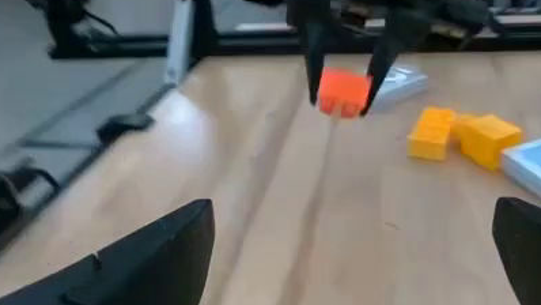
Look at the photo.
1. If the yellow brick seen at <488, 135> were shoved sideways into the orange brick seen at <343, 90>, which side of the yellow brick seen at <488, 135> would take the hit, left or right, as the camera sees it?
left
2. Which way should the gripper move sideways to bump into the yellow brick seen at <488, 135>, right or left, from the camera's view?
right
